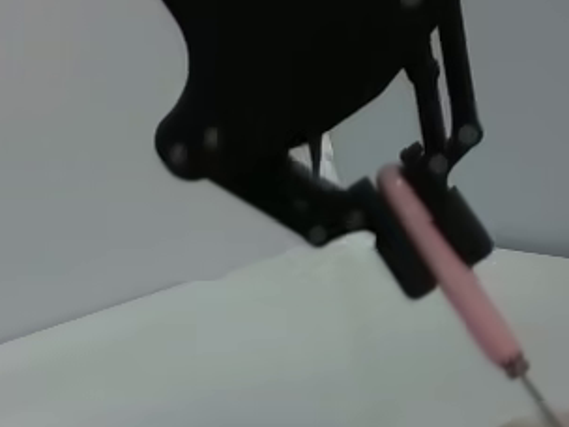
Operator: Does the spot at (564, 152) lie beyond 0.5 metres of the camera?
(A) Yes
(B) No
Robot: (A)
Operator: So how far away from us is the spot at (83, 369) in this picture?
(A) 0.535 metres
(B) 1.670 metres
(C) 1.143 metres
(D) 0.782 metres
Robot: (D)
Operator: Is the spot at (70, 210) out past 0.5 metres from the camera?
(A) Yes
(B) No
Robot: (A)
